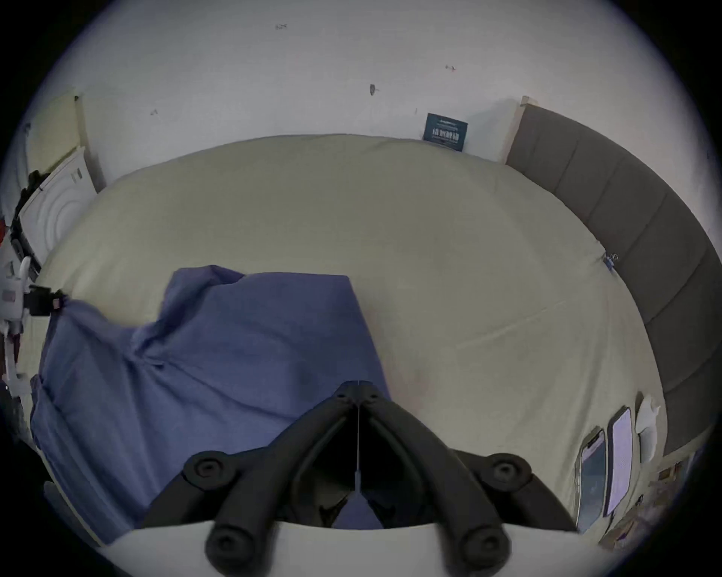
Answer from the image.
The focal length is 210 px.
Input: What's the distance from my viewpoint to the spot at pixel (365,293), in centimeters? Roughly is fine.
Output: 20 centimeters
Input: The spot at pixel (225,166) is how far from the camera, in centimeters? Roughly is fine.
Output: 43 centimeters
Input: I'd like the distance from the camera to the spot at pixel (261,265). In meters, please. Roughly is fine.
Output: 0.21 meters
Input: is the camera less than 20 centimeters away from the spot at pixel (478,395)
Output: yes
